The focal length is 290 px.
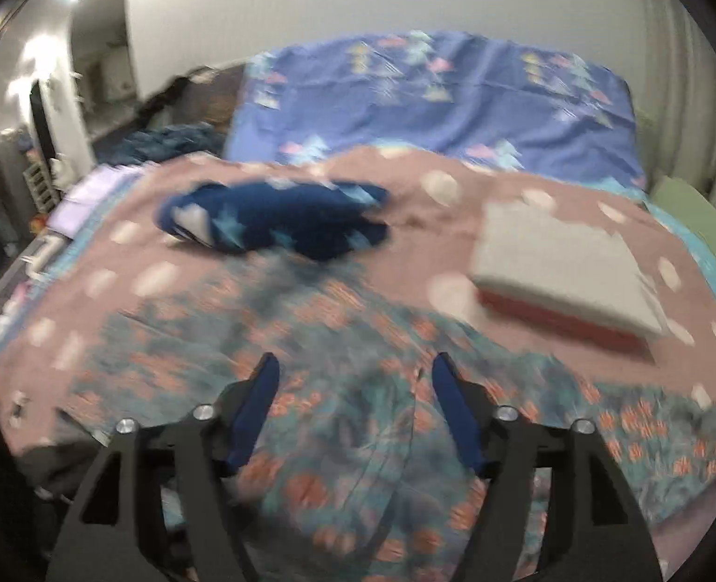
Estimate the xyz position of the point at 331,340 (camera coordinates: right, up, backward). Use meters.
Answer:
(-0.023, -0.043, -0.245)

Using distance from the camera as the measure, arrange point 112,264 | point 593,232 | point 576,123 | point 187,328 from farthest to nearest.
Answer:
point 576,123
point 112,264
point 593,232
point 187,328

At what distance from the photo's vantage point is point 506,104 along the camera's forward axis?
2.205 feet

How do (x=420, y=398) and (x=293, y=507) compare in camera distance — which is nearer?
(x=293, y=507)

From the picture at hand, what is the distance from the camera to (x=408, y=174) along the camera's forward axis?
0.515 m

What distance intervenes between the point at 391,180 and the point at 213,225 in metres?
0.332

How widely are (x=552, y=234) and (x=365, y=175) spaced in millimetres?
381

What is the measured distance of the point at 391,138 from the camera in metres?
0.795

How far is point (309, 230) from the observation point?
0.286 meters

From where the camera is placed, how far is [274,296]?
28.1 cm

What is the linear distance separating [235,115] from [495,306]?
108.2 centimetres

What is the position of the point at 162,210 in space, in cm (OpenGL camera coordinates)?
(-34.4, 14.0, -40.5)

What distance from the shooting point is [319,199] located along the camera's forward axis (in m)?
0.287

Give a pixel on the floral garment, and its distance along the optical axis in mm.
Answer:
(336, 407), 209 mm

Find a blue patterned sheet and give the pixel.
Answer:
[424,94]

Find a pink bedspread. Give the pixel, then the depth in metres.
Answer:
(410, 229), 0.445 metres

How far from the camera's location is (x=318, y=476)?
6.44 inches

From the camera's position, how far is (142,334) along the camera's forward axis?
264 millimetres

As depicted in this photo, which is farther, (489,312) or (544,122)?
(544,122)

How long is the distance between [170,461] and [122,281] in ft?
1.512
